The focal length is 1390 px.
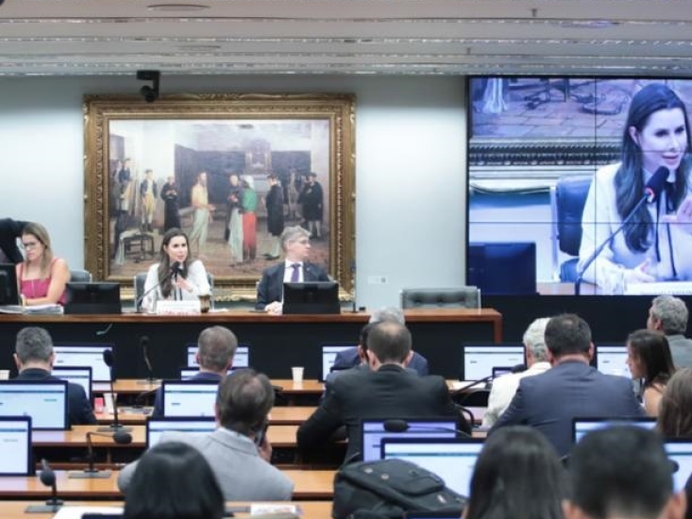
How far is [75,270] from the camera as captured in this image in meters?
15.8

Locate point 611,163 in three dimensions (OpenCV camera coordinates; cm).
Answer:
(300, -108, 1584)

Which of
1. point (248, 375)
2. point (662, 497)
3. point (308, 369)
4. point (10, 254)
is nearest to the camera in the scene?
point (662, 497)

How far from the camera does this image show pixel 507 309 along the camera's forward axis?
15.7 metres

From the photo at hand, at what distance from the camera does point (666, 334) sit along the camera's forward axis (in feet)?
28.2

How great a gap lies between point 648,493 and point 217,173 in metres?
13.7

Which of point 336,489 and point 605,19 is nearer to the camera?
point 336,489

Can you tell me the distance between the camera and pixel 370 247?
16198 mm

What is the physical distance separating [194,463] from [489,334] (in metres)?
8.43

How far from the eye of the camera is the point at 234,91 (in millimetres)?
15988

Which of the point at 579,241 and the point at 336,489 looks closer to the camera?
the point at 336,489

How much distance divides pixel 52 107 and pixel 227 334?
930 cm

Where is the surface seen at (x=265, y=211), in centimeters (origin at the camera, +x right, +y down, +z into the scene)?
(-93, -55, 1602)

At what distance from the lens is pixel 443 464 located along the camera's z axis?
5.31m

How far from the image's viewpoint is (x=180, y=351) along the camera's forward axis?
11.3 m

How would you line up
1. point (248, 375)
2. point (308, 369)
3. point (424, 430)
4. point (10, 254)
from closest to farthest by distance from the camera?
point (248, 375)
point (424, 430)
point (308, 369)
point (10, 254)

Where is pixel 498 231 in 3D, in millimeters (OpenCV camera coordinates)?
(1728, -314, 15769)

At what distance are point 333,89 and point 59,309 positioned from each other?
18.9 feet

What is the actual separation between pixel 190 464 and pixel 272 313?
8.14 metres

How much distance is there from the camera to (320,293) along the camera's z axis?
11.3 meters

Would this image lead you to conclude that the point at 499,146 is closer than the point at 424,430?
No

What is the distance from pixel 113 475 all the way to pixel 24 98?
10548mm

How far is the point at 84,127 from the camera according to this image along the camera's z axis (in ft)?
52.1
